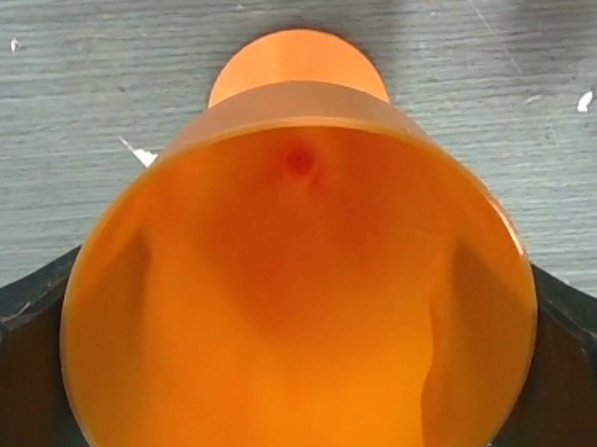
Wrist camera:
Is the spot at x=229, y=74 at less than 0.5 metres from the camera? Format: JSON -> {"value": true}
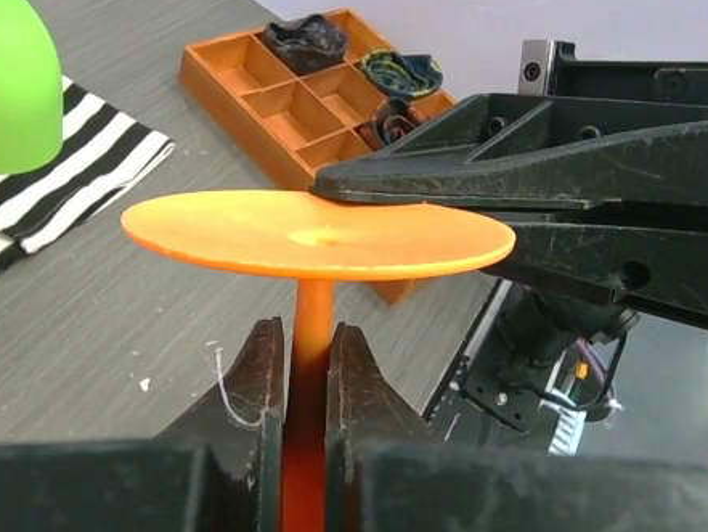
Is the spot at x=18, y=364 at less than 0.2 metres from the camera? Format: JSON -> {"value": false}
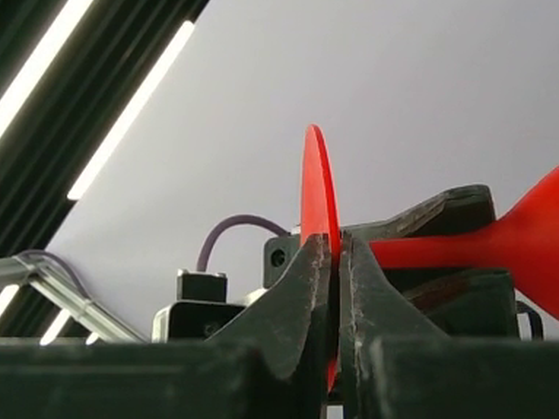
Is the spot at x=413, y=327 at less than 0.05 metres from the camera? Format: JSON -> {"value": false}
